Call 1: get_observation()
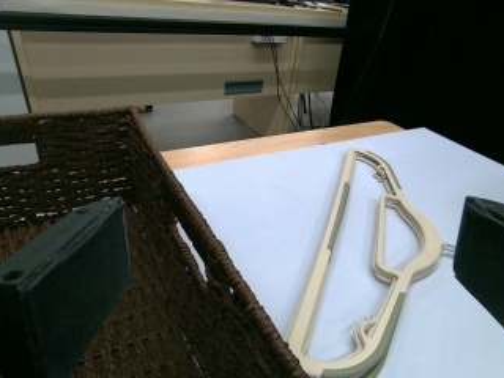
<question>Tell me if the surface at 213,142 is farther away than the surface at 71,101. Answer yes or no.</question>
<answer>Yes.</answer>
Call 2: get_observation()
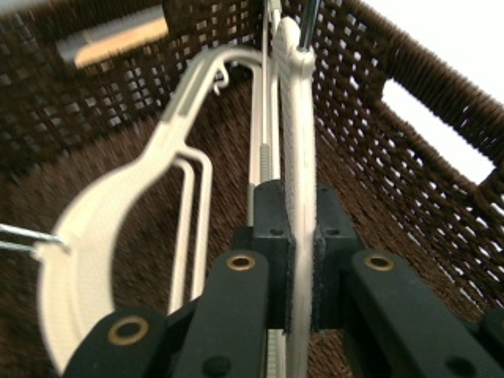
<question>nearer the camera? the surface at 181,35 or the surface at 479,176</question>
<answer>The surface at 479,176.</answer>
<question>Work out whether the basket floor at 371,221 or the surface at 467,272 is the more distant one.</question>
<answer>The basket floor at 371,221.</answer>
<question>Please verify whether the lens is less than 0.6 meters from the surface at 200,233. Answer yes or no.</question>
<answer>Yes.</answer>
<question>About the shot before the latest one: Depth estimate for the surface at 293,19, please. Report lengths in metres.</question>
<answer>Approx. 1.43 meters.</answer>
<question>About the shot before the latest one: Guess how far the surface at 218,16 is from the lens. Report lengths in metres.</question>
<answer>Approx. 1.35 meters.</answer>
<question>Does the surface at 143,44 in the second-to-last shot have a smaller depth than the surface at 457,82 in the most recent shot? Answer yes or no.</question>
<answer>No.</answer>
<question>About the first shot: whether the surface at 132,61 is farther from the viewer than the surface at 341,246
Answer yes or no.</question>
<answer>Yes.</answer>
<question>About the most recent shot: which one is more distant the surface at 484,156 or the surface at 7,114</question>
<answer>The surface at 7,114.</answer>
